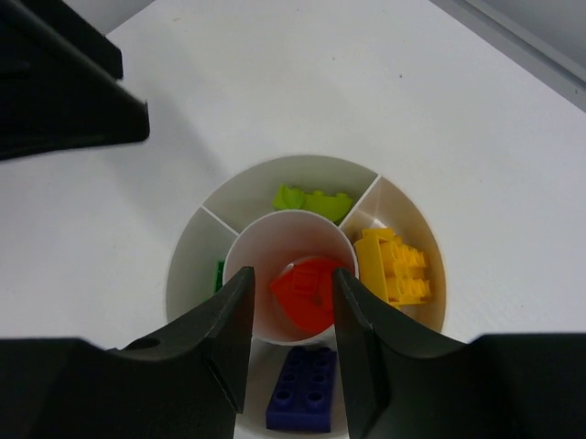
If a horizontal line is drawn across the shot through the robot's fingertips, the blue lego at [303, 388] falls below it.
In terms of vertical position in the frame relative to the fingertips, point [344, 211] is further up.
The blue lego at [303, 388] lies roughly 7.4 centimetres from the fingertips.
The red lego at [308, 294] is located 4.6 centimetres from the end effector's fingertips.
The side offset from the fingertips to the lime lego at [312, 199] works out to 1.2 centimetres right.
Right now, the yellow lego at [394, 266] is 4.8 centimetres from the gripper tips.
